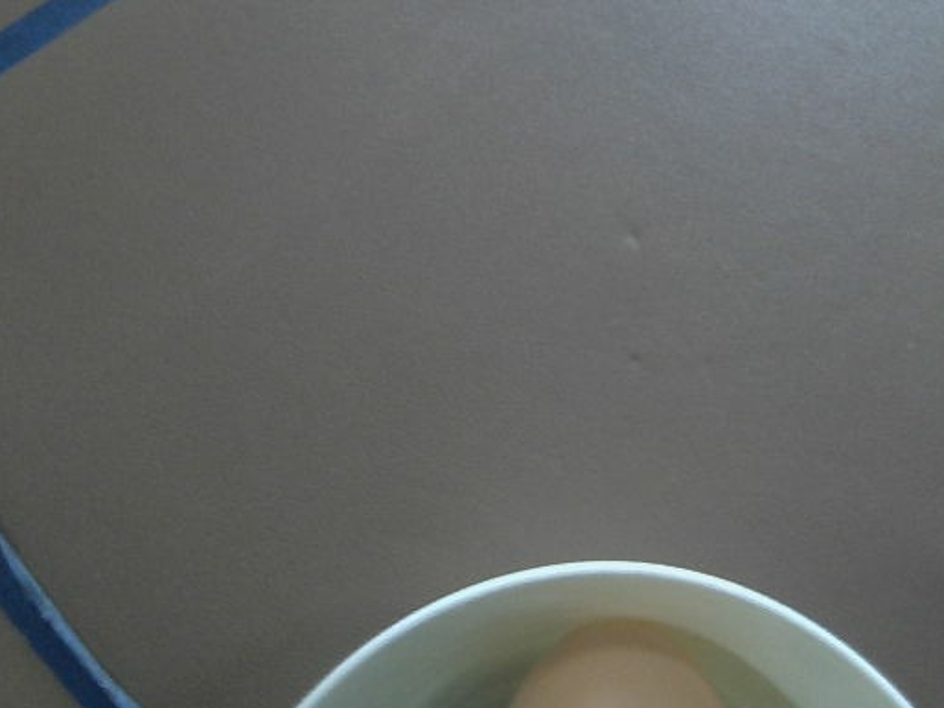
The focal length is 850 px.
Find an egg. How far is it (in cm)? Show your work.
Location: (617, 686)
Endpoints: (521, 685), (711, 685)
Apparent size = 711 - 521 = 190 px
True size ≈ 3.3 cm
Distance from the camera = focal length · true size / apparent size = 850 · 3.3 / 190 = 14.8 cm
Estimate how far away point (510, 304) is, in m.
0.196
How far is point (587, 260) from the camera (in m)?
0.202
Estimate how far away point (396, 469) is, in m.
0.182
